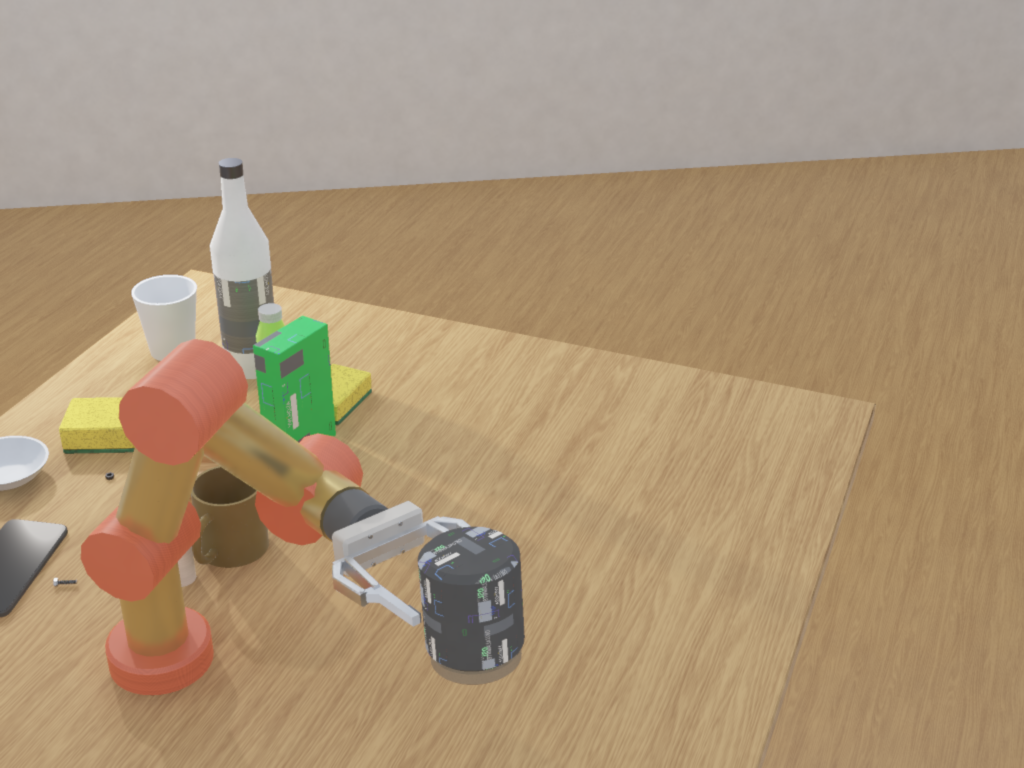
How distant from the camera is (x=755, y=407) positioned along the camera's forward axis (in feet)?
6.140

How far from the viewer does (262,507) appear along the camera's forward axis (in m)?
1.428

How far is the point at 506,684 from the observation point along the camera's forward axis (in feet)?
4.675

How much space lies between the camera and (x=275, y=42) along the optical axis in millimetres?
4255

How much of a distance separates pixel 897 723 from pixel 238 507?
1.469 meters

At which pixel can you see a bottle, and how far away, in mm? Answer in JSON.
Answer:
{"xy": [239, 268], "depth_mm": 1841}

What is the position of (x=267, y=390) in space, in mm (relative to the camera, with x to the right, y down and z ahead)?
(-295, 8, 1702)

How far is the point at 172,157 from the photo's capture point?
4.391 meters

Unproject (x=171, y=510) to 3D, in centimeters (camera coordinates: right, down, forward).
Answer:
(-31.6, 11.7, 131.0)

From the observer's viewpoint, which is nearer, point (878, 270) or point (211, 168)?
point (878, 270)

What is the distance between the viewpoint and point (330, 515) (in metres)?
1.374

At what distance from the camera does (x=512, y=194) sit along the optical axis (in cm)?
449.7

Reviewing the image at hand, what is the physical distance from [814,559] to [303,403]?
2.088 ft

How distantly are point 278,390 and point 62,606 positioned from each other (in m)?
0.352

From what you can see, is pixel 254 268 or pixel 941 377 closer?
pixel 254 268

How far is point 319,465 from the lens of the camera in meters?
1.418

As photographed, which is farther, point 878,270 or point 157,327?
point 878,270

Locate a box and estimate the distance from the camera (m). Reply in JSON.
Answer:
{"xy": [296, 379], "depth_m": 1.704}

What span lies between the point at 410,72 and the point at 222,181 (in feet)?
8.715
